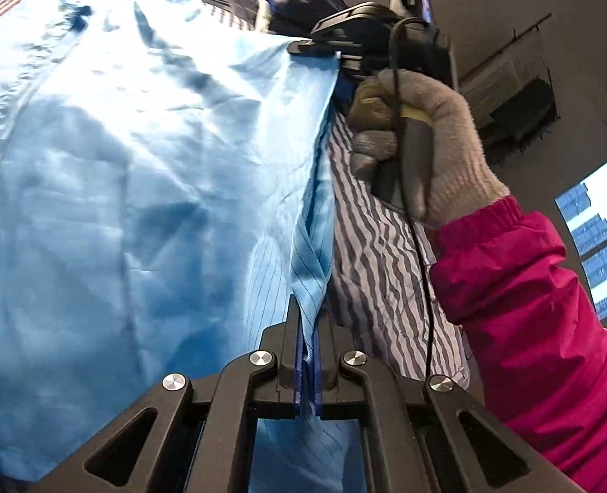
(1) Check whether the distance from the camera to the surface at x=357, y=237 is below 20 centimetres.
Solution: No.
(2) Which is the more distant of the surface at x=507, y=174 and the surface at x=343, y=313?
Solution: The surface at x=507, y=174.
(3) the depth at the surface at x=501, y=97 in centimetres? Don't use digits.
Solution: One hundred sixty-six centimetres.
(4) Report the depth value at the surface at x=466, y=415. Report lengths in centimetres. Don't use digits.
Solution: Five centimetres.
